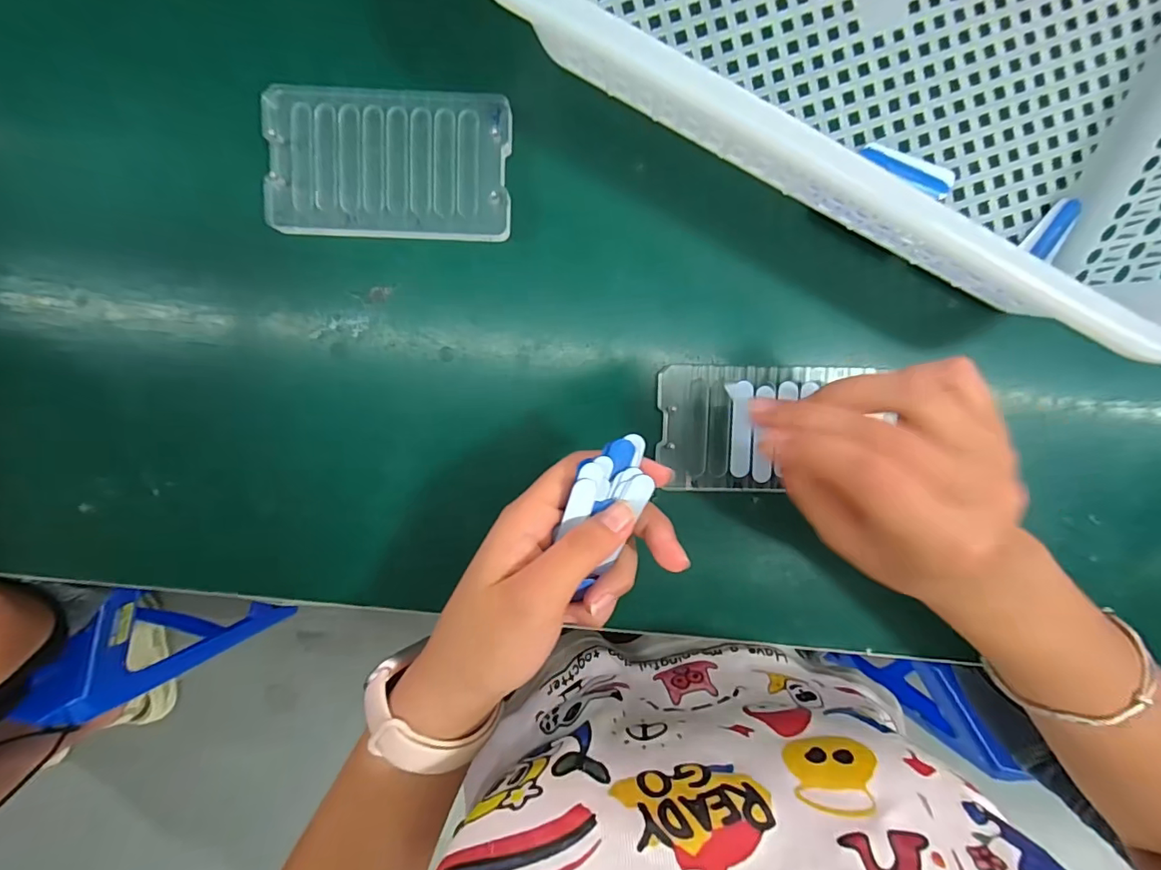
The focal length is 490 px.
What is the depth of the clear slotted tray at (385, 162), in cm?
25.3
